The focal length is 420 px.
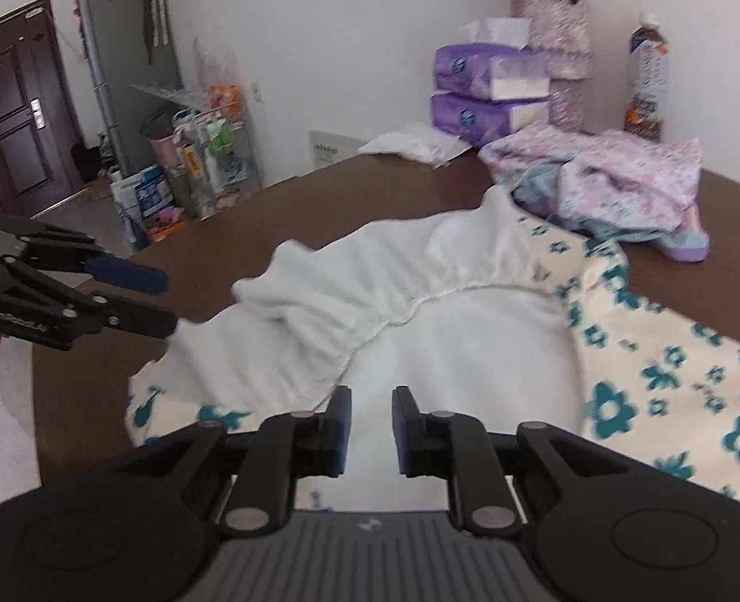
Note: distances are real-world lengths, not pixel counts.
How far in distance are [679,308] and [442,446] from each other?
0.268m

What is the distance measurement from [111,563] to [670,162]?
541mm

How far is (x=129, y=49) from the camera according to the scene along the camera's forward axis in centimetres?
200.2

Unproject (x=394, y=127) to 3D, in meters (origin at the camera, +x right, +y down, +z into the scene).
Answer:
(0.063, -0.439, 1.010)

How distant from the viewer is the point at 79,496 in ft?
0.174

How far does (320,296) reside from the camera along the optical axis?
0.289m

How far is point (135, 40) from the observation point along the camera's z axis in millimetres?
1997

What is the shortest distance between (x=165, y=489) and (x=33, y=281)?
0.169 metres

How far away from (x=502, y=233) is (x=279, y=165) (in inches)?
59.53

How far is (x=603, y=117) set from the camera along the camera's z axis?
0.555m

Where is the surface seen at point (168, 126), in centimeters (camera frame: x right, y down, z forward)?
(-111.2, -95.6, 199.6)

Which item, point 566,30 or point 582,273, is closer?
point 582,273

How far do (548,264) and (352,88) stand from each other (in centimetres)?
96.6

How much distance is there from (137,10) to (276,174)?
1683 mm

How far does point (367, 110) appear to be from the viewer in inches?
41.77

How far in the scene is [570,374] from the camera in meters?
0.219

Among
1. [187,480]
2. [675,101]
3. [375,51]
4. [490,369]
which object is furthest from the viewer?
[375,51]

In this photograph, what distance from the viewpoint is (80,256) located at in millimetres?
231

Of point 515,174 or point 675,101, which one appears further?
point 675,101

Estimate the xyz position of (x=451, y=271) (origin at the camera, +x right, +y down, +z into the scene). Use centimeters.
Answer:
(6.0, -2.2, 30.6)

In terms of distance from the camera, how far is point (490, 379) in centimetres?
22.9

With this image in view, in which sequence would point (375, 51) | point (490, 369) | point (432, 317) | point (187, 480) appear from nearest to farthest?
point (187, 480)
point (490, 369)
point (432, 317)
point (375, 51)

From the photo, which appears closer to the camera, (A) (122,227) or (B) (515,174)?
(B) (515,174)
